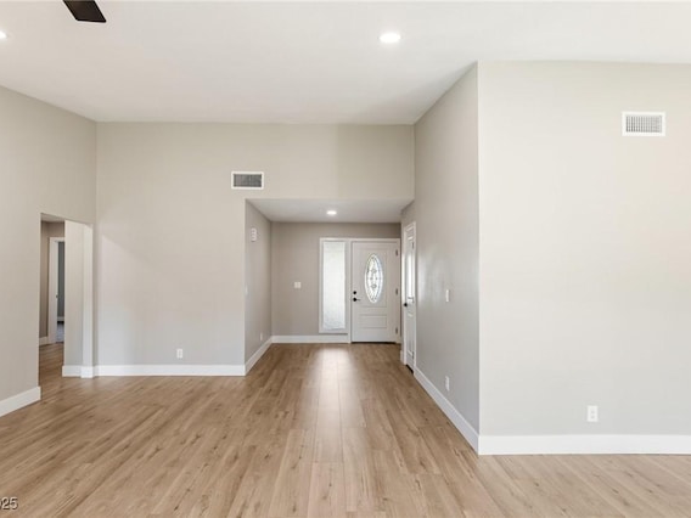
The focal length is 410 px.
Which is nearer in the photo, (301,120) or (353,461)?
(353,461)

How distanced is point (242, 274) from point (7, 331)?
246 cm

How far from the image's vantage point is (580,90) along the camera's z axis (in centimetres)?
333

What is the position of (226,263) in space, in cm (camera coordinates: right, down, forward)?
(-156, 6, 537)

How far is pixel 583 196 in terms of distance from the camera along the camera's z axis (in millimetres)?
3289

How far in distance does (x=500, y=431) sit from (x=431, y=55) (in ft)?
9.90

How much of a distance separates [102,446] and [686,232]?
193 inches

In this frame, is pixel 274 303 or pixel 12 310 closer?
pixel 12 310

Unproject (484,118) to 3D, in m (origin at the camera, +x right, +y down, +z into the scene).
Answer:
(1.11, -1.12, 3.31)

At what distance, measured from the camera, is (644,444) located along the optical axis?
3238 mm

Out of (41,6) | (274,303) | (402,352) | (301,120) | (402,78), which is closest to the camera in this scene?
(41,6)

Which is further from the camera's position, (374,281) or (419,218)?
(374,281)

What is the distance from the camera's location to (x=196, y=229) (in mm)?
5360

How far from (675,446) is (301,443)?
2919 mm

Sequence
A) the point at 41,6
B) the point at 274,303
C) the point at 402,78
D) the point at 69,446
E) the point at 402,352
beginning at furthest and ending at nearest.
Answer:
the point at 274,303, the point at 402,352, the point at 402,78, the point at 69,446, the point at 41,6

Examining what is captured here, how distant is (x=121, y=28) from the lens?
2949 millimetres

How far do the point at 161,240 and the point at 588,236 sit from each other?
4786mm

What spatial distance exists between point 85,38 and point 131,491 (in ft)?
10.6

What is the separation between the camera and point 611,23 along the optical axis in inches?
112

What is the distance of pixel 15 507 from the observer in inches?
93.8

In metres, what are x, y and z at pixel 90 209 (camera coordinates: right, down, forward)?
(-3.26, -0.63, 5.20)

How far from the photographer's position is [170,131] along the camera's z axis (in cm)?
530

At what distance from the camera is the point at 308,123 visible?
5.23 meters
